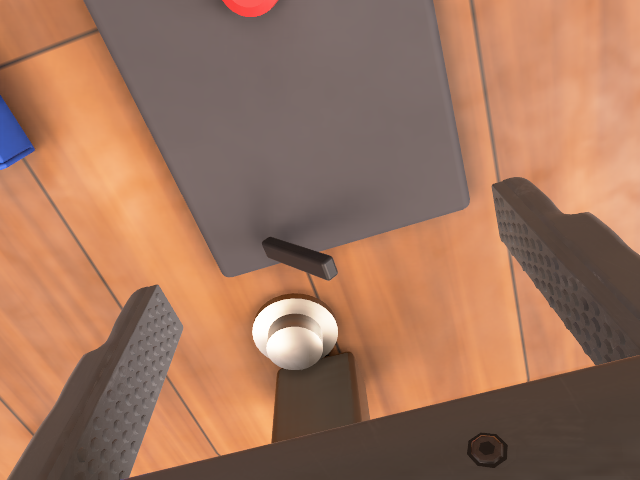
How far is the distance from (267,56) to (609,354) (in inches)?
7.87

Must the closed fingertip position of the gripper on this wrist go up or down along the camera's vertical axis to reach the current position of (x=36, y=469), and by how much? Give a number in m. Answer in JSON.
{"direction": "down", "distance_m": 0.041}

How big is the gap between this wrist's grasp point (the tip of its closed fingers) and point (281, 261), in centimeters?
11.1

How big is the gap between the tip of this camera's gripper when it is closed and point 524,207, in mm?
62

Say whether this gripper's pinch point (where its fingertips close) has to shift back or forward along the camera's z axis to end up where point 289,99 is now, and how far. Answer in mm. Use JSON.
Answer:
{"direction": "forward", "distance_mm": 89}

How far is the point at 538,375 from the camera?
0.36m

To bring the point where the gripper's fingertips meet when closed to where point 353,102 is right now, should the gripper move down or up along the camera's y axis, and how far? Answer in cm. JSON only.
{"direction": "up", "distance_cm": 7.9}

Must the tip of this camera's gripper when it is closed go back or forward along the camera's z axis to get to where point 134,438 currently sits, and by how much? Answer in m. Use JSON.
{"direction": "back", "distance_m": 0.033}

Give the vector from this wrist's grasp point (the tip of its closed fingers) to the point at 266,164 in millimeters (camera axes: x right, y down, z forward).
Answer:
(-32, -49, 106)

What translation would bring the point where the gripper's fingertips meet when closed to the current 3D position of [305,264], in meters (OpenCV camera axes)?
(-0.009, 0.006, 0.088)

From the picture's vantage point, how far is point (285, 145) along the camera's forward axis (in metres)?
0.26

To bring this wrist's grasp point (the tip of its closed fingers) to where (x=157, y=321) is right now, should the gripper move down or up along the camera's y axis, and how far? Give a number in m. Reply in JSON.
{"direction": "down", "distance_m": 0.019}

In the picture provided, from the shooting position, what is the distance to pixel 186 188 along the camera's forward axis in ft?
0.87

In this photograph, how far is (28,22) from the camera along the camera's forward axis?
237 millimetres

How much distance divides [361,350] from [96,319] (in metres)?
0.19

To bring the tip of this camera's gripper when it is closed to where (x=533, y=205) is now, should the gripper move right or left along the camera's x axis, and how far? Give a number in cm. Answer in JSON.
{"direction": "right", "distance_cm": 5.4}

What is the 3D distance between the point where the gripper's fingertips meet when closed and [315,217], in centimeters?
12.4

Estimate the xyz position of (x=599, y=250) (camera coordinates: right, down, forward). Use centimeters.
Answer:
(6.0, 0.2, 10.0)

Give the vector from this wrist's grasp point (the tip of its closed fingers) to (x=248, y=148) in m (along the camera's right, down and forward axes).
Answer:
(-0.041, -0.057, 0.101)
